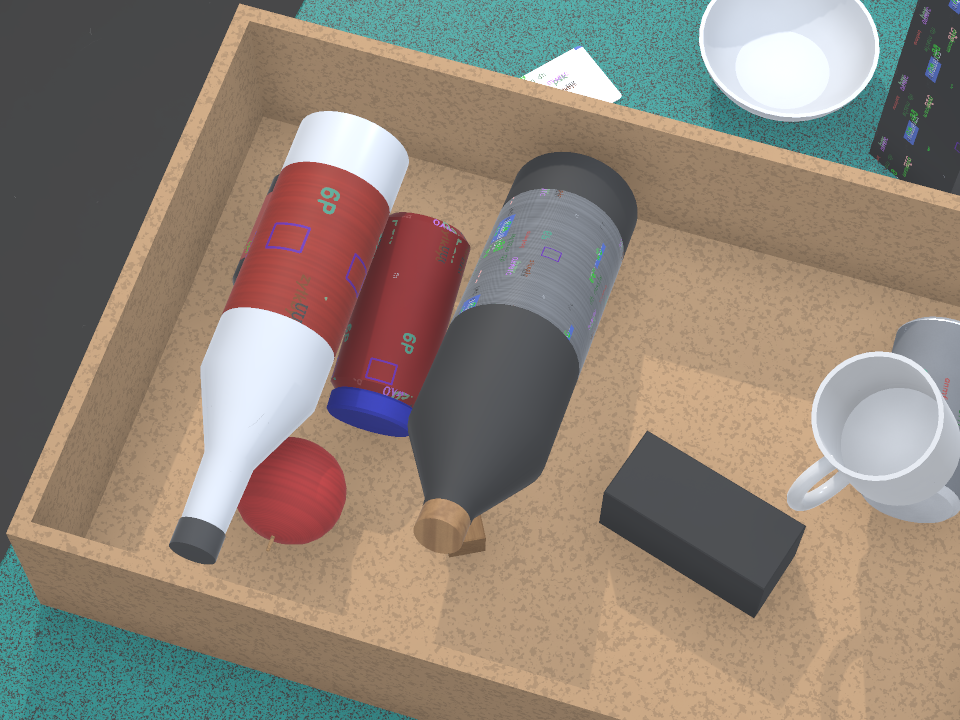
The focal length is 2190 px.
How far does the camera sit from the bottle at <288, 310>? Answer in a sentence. Looking through the camera, the bottle at <288, 310> is about 1.35 metres away.
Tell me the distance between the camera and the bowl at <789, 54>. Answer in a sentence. The bowl at <789, 54> sits 1.59 metres from the camera.
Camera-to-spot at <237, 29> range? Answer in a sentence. The range from the camera to the spot at <237, 29> is 1.46 metres.
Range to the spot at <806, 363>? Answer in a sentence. In this image, the depth of the spot at <806, 363> is roughly 1.48 metres.
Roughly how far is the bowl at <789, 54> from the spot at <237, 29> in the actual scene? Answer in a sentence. As the crow flies, the bowl at <789, 54> to the spot at <237, 29> is 0.41 metres.
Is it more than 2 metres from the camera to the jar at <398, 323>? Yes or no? No.
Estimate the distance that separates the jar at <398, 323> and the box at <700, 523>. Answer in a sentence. The vector from the jar at <398, 323> to the box at <700, 523> has a length of 0.23 metres.
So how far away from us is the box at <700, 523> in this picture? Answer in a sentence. In this image, the depth of the box at <700, 523> is roughly 1.37 metres.
